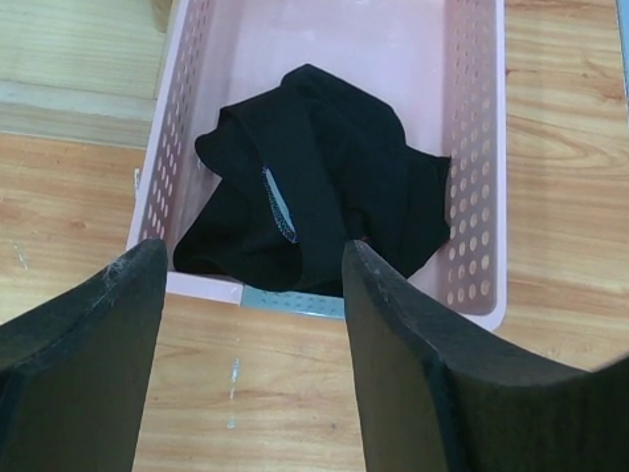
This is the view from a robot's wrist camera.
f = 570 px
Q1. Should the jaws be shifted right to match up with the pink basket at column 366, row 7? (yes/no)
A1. yes

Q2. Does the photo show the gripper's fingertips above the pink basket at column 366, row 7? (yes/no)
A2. no

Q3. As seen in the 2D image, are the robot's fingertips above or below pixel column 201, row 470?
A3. above

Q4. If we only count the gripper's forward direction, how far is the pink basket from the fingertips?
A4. ~32.8cm

